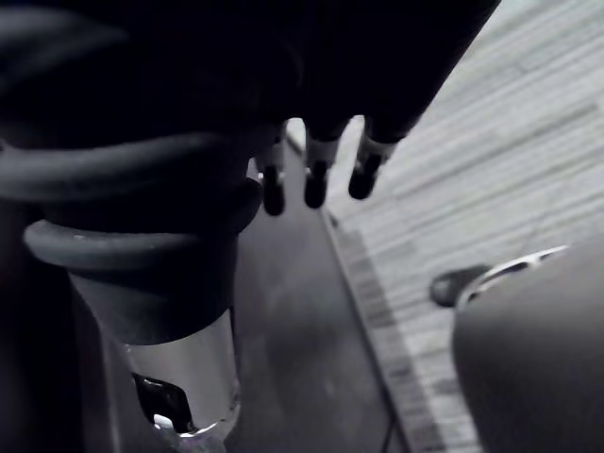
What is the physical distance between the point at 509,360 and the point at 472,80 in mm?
609

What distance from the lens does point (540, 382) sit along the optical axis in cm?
9.3

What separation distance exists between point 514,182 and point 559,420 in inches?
20.60

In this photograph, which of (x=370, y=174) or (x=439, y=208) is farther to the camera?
(x=439, y=208)

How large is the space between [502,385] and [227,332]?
0.10 m

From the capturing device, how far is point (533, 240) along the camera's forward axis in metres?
0.47

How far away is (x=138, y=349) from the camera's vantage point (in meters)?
0.07

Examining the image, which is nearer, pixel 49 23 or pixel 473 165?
pixel 49 23

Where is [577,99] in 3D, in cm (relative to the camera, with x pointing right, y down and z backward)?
(47.8, -23.5, -46.8)

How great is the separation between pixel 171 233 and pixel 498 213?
22.96 inches

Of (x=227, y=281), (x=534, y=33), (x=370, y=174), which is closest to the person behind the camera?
(x=227, y=281)

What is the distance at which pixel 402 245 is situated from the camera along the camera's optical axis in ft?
1.85

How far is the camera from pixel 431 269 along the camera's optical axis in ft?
1.76

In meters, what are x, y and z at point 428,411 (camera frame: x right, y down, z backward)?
(0.245, 0.319, -0.519)

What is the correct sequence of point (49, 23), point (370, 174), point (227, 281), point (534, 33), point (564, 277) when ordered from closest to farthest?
point (49, 23) → point (227, 281) → point (564, 277) → point (370, 174) → point (534, 33)

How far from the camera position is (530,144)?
48.8 cm

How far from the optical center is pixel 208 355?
8.0 centimetres

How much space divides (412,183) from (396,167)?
1.85 inches

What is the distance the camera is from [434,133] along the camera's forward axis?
0.55 meters

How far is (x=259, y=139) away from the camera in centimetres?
6.0

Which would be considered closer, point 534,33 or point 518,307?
point 518,307

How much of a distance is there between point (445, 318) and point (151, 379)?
55.4cm

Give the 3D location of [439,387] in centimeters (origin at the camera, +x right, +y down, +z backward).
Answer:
(26.2, 27.1, -51.5)
